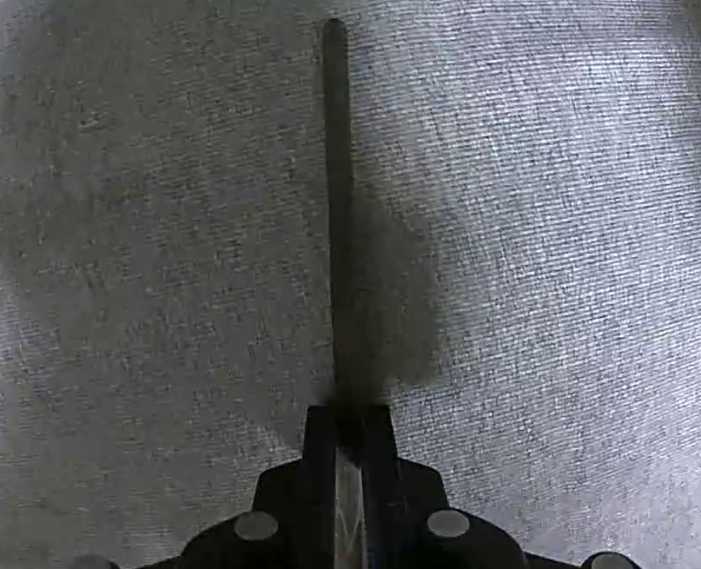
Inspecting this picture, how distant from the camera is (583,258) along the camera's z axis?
10.7 cm

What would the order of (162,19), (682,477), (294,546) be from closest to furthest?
(294,546), (162,19), (682,477)

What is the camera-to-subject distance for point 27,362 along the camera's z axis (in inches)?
4.09

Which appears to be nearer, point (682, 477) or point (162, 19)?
point (162, 19)

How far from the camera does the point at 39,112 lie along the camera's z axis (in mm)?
97

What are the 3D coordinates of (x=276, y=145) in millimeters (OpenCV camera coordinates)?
(-14, -27, 102)

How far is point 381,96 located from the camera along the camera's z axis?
0.10 m

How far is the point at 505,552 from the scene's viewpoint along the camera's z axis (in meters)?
0.07

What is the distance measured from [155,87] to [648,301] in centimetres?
11.8

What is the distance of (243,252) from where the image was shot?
104mm

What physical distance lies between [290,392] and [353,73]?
2.61 inches

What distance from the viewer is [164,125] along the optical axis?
0.327 feet

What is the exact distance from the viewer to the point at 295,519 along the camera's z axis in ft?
0.26

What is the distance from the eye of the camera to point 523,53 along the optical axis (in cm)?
10.1

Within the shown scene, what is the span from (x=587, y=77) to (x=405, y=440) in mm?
89

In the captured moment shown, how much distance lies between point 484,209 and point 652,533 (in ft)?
0.34

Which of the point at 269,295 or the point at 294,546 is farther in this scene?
the point at 269,295

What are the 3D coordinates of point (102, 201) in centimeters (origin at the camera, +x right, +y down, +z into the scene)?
(-5.1, -1.7, 10.1)

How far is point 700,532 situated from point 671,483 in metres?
0.03

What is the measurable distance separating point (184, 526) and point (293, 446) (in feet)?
0.11

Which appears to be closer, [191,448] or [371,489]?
[371,489]

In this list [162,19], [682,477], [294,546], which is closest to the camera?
[294,546]

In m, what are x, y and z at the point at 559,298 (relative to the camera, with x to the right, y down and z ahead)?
(0.045, 0.003, 0.109)
